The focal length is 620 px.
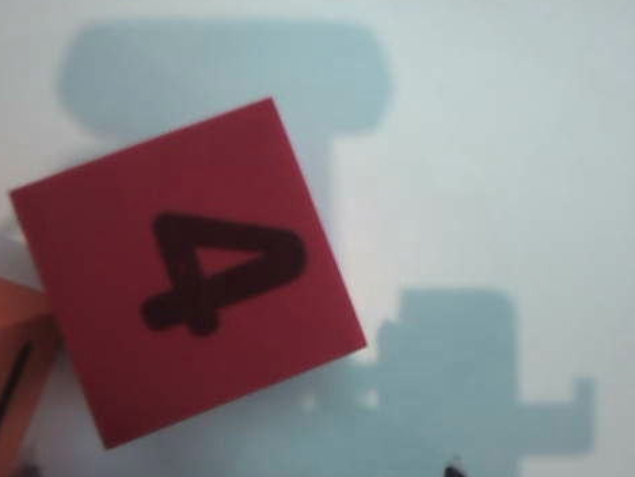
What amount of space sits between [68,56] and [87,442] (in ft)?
0.329

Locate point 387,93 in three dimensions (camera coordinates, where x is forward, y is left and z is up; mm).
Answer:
(166, -19, 39)

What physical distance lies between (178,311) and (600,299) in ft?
0.380

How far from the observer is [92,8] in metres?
0.162

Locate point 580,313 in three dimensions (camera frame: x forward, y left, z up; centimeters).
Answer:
(16.8, -7.0, -2.0)

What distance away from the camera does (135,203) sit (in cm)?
11.2

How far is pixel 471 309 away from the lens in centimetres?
16.6

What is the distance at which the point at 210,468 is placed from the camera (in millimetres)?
160

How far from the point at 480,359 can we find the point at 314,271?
0.240ft

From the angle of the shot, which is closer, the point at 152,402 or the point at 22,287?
the point at 152,402

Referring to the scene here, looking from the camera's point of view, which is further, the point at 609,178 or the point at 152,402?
the point at 609,178

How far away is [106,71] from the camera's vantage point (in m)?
0.161

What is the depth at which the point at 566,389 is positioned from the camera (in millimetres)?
167

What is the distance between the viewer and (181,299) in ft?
0.365

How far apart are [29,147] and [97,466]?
84 mm

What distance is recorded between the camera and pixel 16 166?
0.521 feet

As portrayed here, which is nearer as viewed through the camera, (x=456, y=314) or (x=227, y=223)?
(x=227, y=223)

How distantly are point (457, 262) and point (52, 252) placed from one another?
102 mm

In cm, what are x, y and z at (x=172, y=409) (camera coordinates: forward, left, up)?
(11.1, 2.6, -3.1)

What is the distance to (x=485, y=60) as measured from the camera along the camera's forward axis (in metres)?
0.168

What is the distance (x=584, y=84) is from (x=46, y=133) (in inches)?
5.65
